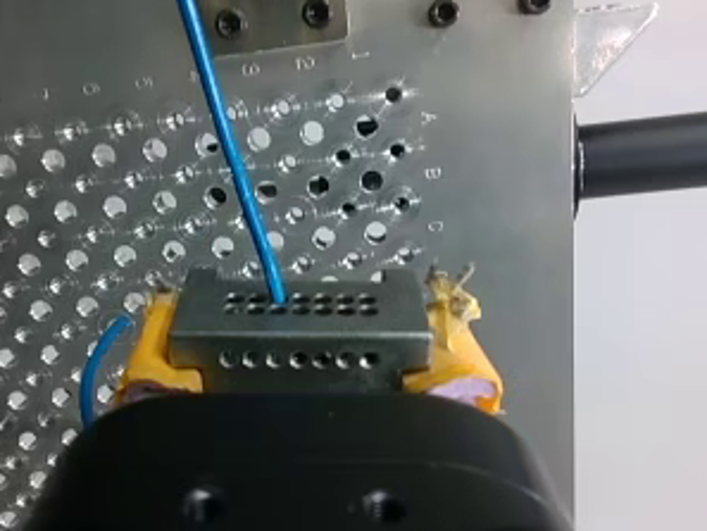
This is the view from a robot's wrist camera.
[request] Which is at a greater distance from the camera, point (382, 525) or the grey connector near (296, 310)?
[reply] The grey connector near (296, 310) is more distant.
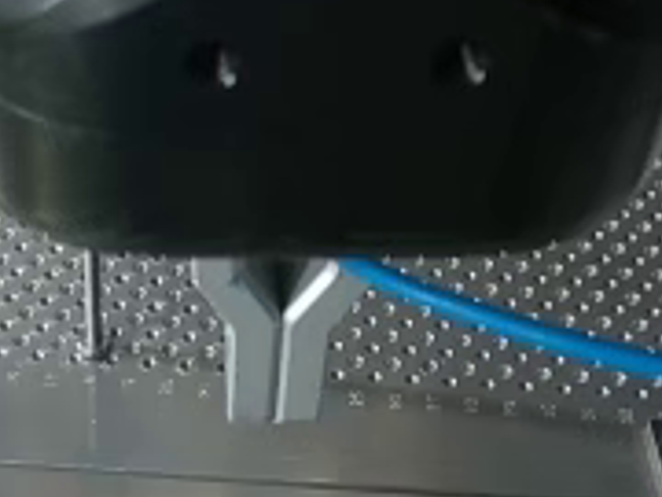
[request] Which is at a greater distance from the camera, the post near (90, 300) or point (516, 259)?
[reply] Point (516, 259) is more distant.
